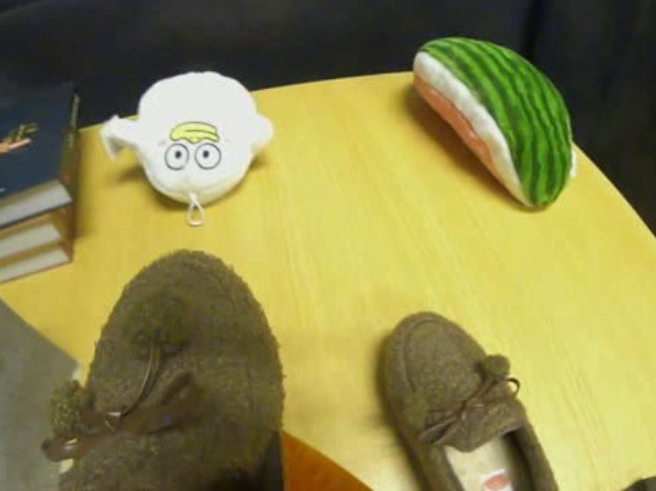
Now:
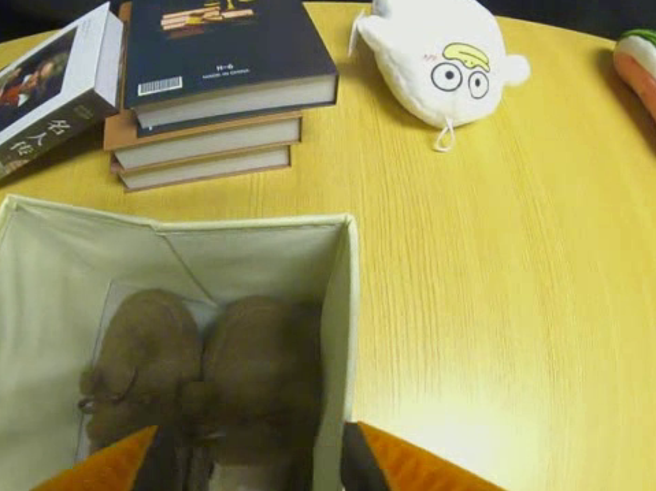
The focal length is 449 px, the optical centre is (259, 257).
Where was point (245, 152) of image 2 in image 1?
[30, 253]
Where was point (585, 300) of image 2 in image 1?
[350, 335]
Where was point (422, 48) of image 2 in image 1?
[157, 136]
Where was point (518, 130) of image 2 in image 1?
[284, 188]
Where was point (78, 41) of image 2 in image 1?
out of view
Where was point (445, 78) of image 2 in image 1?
[175, 158]
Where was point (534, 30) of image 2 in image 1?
[336, 87]
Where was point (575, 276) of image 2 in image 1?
[336, 314]
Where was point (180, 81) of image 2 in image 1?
out of view
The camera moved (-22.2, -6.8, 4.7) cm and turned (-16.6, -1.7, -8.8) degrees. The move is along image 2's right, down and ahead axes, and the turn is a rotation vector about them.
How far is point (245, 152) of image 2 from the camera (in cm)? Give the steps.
Match in image 1: (30, 253)
Lens distortion: too large to triangulate
Depth by eye: about 40.0 cm
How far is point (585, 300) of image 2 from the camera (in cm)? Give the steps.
Match in image 1: (350, 335)
Lens distortion: too large to triangulate
Depth by eye: about 34.4 cm
